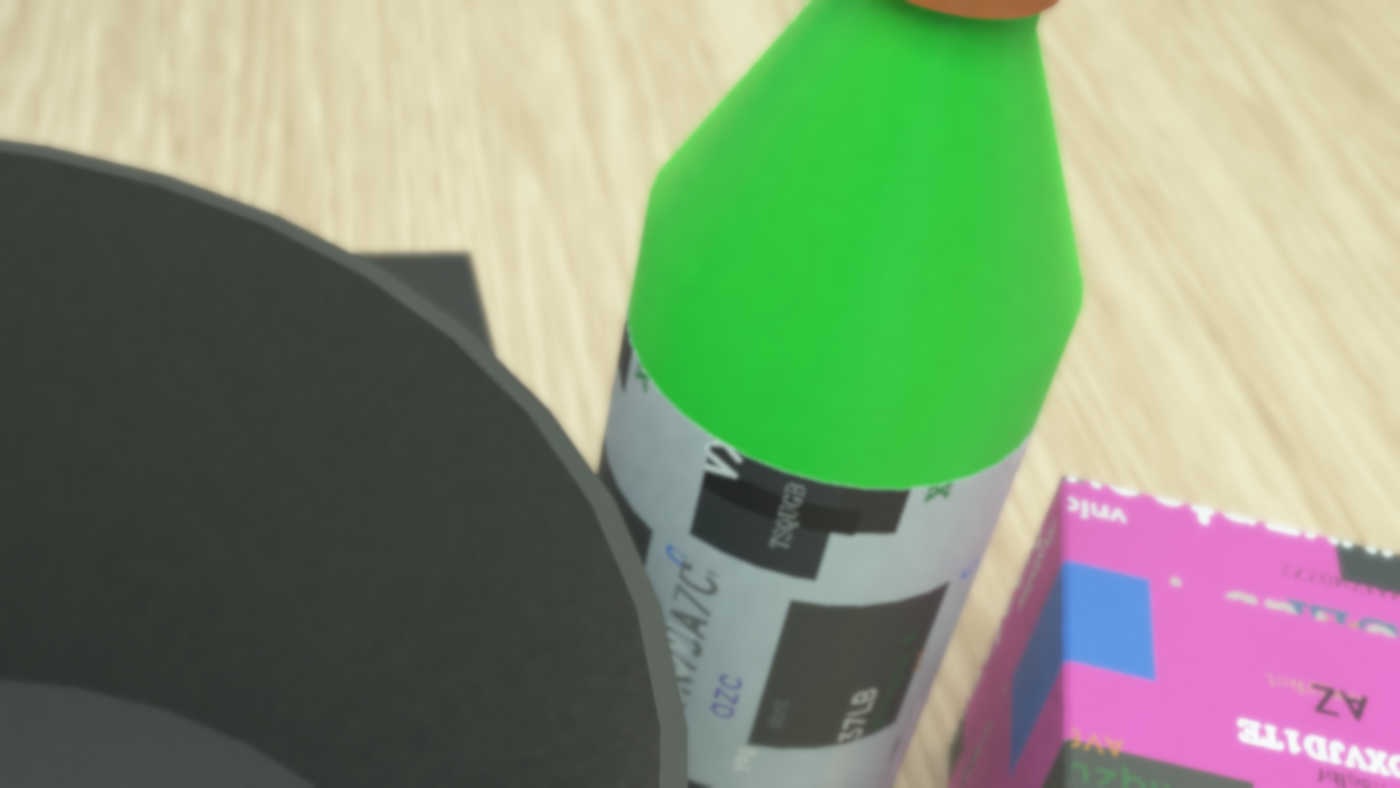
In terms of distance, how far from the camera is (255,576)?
11.11 inches

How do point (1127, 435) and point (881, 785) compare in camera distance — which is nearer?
point (881, 785)

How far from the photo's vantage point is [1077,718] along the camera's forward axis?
0.253 m

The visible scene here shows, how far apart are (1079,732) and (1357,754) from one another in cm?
4.3

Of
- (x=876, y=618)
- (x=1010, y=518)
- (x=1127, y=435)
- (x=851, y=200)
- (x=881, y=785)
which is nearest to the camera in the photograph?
(x=851, y=200)

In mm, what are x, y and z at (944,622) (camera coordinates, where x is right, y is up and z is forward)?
(36, -34, 261)

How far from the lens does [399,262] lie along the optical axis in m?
0.427

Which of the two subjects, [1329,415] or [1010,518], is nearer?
[1010,518]

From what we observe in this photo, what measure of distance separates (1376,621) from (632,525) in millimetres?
122

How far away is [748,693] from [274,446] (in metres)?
0.080

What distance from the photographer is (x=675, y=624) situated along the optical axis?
0.834ft

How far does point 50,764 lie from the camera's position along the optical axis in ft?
0.980

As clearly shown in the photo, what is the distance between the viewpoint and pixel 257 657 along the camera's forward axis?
0.963ft

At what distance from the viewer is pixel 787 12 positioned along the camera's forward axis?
560 mm

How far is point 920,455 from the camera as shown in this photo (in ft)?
0.744

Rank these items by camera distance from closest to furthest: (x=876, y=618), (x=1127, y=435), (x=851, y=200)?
(x=851, y=200) < (x=876, y=618) < (x=1127, y=435)

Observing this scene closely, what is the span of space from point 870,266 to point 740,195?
19mm

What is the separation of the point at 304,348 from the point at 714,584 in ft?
0.220

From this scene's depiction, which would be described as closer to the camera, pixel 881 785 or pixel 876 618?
pixel 876 618

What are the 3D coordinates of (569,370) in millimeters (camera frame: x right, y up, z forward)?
(-30, 5, 407)

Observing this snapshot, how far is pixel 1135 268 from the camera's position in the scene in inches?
18.97

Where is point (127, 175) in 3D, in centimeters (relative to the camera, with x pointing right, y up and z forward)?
(-7.9, 3.0, 24.3)

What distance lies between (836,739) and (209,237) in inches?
4.64
